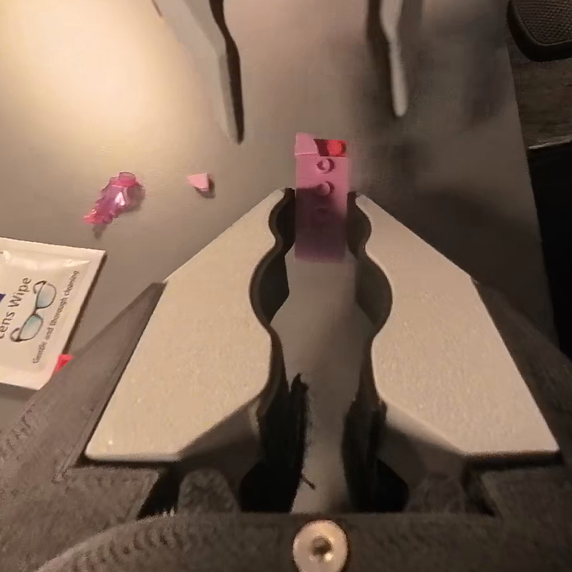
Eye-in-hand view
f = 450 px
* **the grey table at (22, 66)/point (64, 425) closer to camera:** point (64, 425)
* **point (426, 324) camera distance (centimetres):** 8.4
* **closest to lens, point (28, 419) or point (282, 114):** point (28, 419)
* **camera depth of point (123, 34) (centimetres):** 23.8
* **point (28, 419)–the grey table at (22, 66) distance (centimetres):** 23.5
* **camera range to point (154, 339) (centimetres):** 8.5
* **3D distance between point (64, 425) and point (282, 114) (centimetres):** 16.7
